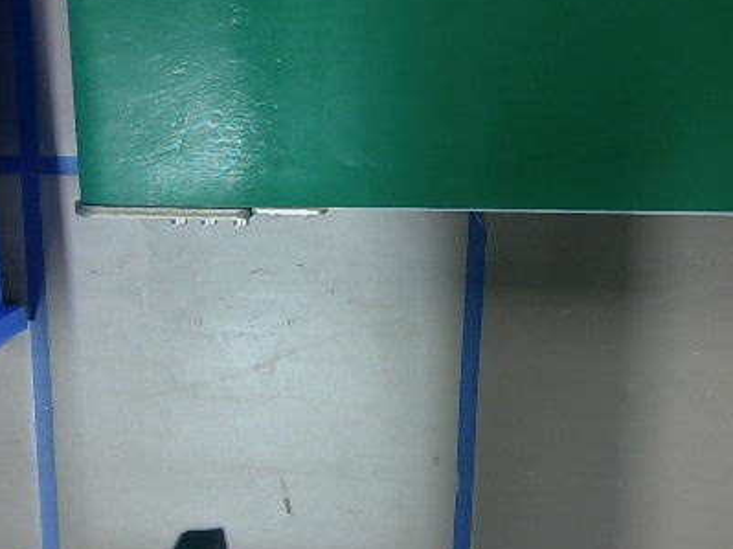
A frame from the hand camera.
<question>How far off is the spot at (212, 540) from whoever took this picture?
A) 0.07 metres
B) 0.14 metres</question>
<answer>B</answer>
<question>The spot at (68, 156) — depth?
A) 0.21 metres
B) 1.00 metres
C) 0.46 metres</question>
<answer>C</answer>
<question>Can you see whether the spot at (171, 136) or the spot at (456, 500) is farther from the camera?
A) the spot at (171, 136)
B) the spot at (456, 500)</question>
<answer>B</answer>
